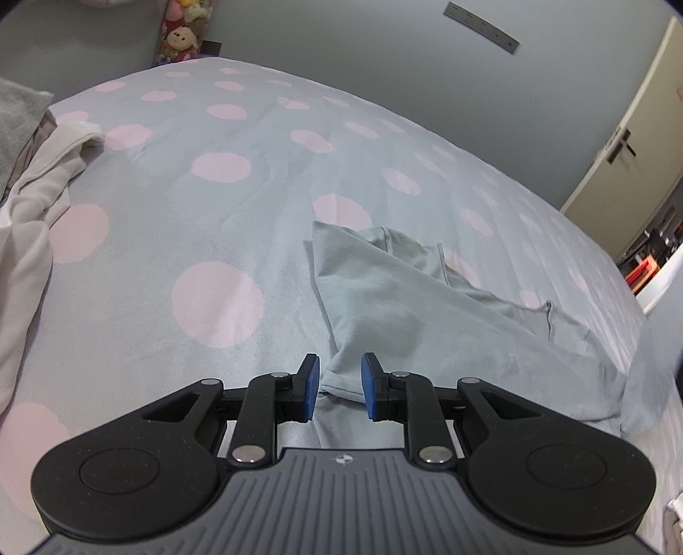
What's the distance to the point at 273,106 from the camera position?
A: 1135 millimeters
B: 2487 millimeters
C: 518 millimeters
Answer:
C: 518 millimeters
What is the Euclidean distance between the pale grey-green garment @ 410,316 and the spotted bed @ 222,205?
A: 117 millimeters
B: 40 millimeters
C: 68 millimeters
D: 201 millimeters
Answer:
D: 201 millimeters
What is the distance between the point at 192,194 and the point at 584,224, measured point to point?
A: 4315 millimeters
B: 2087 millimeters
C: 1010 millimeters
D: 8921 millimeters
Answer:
B: 2087 millimeters
